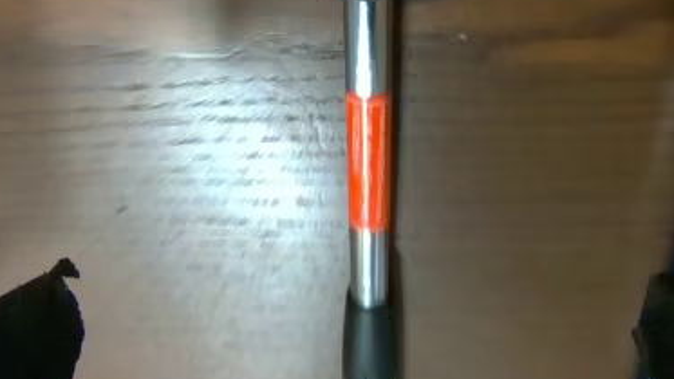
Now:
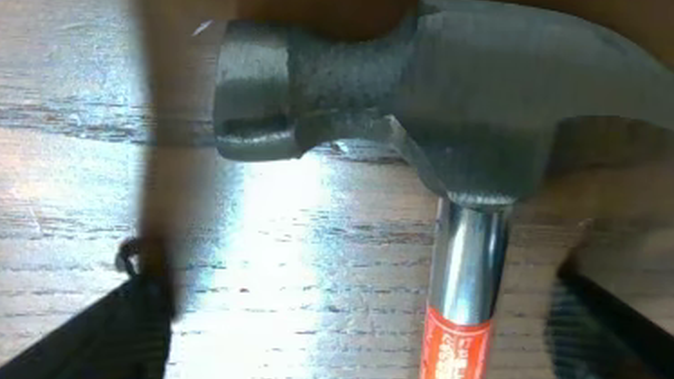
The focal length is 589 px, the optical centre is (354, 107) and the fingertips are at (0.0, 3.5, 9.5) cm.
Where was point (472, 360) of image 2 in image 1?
[376, 128]
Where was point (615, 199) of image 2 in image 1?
[475, 19]
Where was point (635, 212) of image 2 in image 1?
[490, 28]
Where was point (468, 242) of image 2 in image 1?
[362, 28]
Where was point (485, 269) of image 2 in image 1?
[377, 51]
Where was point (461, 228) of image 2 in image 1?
[355, 17]
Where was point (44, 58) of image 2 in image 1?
out of view
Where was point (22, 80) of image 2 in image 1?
out of view
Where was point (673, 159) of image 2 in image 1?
out of view
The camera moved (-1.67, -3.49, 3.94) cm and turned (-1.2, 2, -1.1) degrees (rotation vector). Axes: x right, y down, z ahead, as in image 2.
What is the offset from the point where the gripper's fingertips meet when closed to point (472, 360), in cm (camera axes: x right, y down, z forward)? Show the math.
In image 1: (376, 128)
Lens distortion: small
Without the rotation = (376, 128) rotated by (1.2, -2, 1.1) degrees = (355, 116)
Parallax in y = 116 - 360 = -244 px
Pixels from centre = 116 - 107 = 9 px
Depth = (focal length * move down - pixels from centre * move ahead) / parallax = (589 * (-3.49) - 9 * 3.94) / (-244) = (-2055.61 - 35.46) / (-244) = -2091.07 / (-244) = 8.6 cm
Right of the camera = (x - centre x) * depth / focal length = (472 - 354) * 8.6 / 589 = 1.7 cm
Down from the camera = (y - centre y) * depth / focal length = (360 - 107) * 8.6 / 589 = 3.7 cm
Offset = (right, down, depth) - fingertips = (1.7, 3.7, 8.6) - (0.0, 3.5, 9.5) = (1.7, 0.2, -0.9) cm
Between the fingers? yes
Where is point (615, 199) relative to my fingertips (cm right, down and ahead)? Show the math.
In image 1: (475, 19)
Lens distortion: small
Without the rotation = (475, 19) rotated by (1.2, -2, 1.1) degrees = (456, 9)
Parallax in y = 9 - 199 = -190 px
Pixels from centre = 9 - 107 = -98 px
Depth = (focal length * move down - pixels from centre * move ahead) / parallax = (589 * (-3.49) - (-98) * 3.94) / (-190) = (-2055.61 - (-386.12)) / (-190) = -1669.49 / (-190) = 8.8 cm
Right of the camera = (x - centre x) * depth / focal length = (615 - 354) * 8.8 / 589 = 3.9 cm
Down from the camera = (y - centre y) * depth / focal length = (199 - 107) * 8.8 / 589 = 1.4 cm
Offset = (right, down, depth) - fingertips = (3.9, 1.4, 8.8) - (0.0, 3.5, 9.5) = (3.9, -2.1, -0.7) cm
Between the fingers? no
